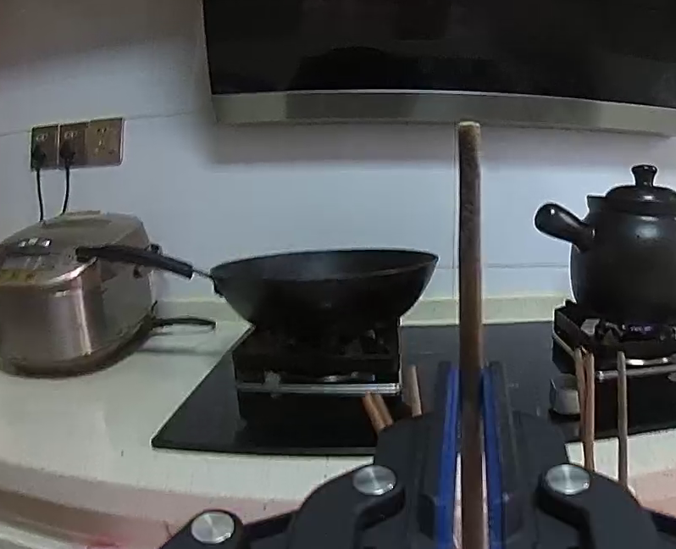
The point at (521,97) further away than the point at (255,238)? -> No
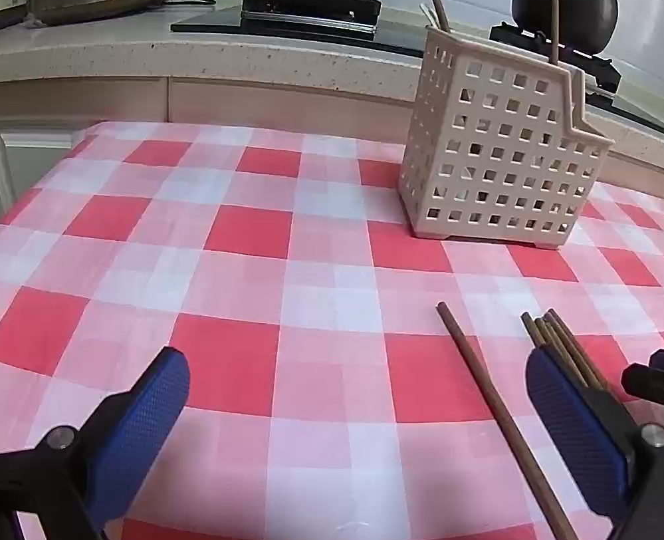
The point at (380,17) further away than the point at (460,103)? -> Yes
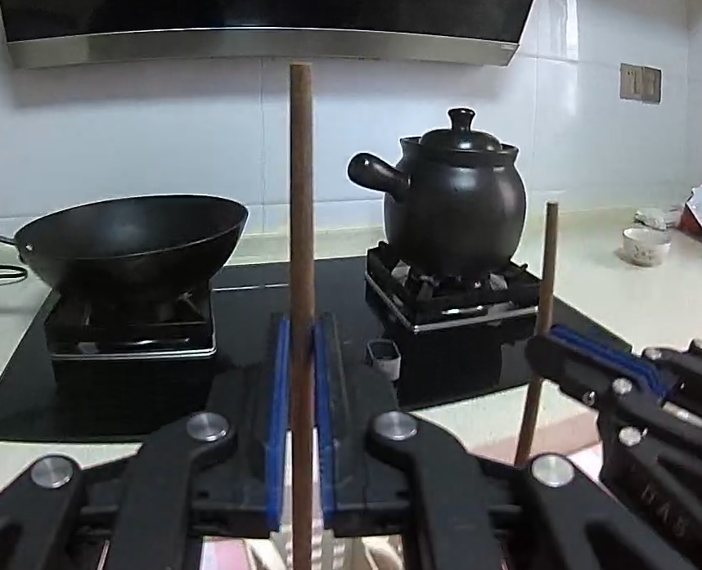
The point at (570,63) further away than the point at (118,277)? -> Yes
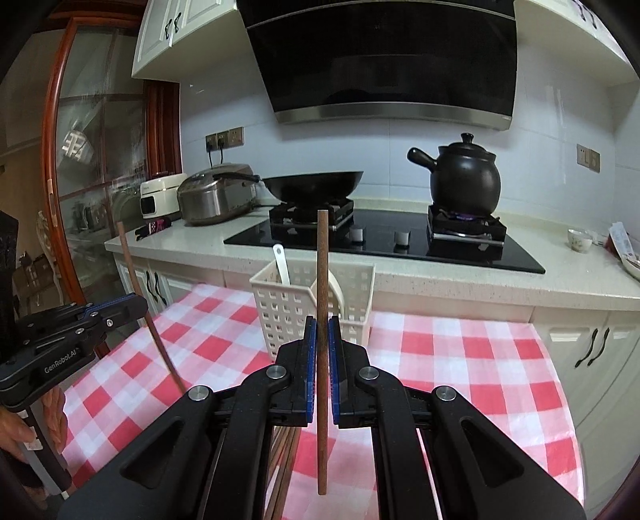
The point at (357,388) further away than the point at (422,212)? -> No
